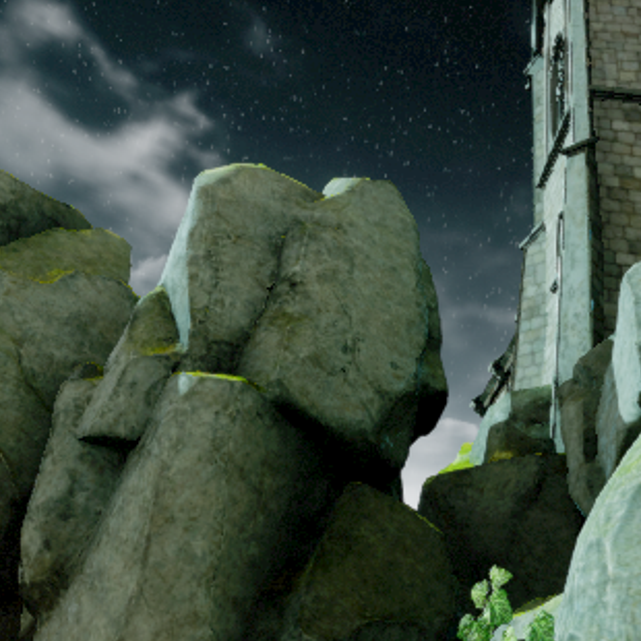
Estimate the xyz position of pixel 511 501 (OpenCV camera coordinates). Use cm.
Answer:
(337, 315, 1119)

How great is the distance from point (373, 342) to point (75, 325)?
16.6 ft

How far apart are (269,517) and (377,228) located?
210 inches

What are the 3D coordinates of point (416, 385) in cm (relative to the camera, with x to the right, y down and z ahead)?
(157, 103, 1034)

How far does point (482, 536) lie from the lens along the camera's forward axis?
1129 centimetres

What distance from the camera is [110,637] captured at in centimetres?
768

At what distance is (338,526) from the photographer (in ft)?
29.2

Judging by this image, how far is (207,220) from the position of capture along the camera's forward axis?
10.3 metres

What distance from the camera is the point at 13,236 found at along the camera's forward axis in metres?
12.1

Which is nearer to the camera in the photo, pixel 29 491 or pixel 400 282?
pixel 29 491

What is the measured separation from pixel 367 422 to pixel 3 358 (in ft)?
18.0

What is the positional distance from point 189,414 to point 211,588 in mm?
2046

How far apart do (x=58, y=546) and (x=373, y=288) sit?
18.9 feet

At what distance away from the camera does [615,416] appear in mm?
8524

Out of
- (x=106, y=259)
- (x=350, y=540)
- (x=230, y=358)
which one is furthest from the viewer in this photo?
(x=106, y=259)

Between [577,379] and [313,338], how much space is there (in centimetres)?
472

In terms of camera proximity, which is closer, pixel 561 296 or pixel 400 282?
pixel 400 282

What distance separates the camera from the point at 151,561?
25.8ft

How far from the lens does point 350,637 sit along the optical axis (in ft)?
25.5

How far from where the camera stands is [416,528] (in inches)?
359

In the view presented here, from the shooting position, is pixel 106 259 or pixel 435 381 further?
pixel 106 259

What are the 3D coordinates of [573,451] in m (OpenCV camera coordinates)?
(4.08, 2.09, 10.17)

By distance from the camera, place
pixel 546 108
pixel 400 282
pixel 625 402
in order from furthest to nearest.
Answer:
1. pixel 546 108
2. pixel 400 282
3. pixel 625 402
